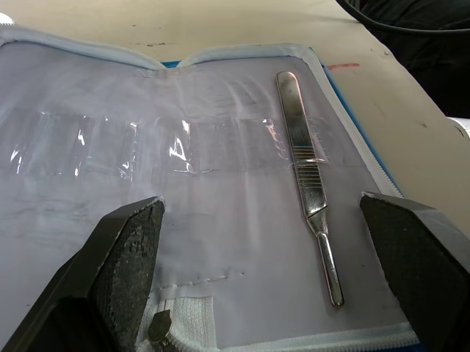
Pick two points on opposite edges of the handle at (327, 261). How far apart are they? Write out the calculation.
Real size ≈ 2.2 cm
Endpoints: (320, 232), (338, 305)
Apparent size = √((338 - 320)² + (305 - 232)²) = 75 px
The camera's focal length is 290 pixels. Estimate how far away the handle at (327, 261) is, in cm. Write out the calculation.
Distance from the camera = focal length · real size / apparent size = 290 · 2.2 / 75 = 8.5 cm
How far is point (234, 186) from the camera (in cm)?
10.3
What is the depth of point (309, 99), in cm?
13.7
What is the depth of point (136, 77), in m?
0.144
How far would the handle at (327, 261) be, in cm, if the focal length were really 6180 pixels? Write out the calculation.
Distance from the camera = focal length · real size / apparent size = 6180 · 2.2 / 75 = 181.3 cm
